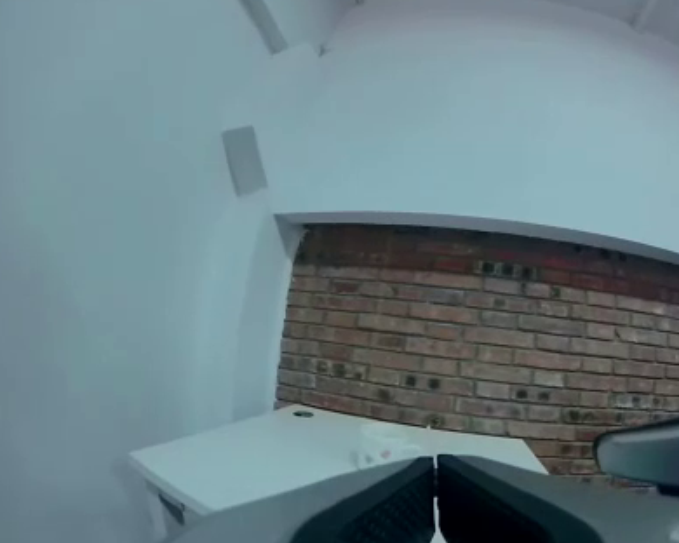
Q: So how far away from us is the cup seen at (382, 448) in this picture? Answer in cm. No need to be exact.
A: Maybe 40 centimetres.
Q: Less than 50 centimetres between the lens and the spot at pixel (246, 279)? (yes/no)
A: No
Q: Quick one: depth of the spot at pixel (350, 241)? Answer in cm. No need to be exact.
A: Somewhere near 100 centimetres.
